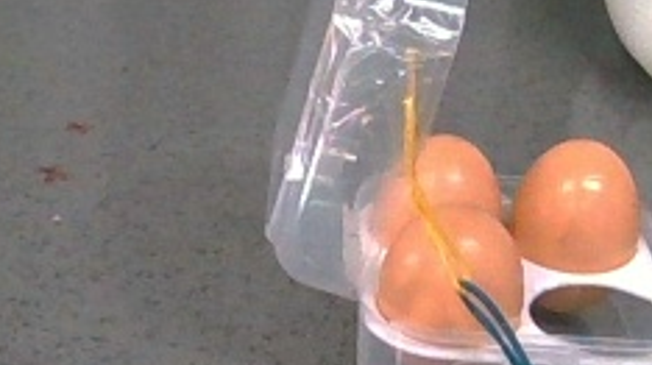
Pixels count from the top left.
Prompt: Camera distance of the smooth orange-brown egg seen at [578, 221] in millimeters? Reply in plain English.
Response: 348mm from the camera.

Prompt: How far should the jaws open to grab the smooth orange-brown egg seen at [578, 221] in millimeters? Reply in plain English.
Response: That'd be about 39mm.

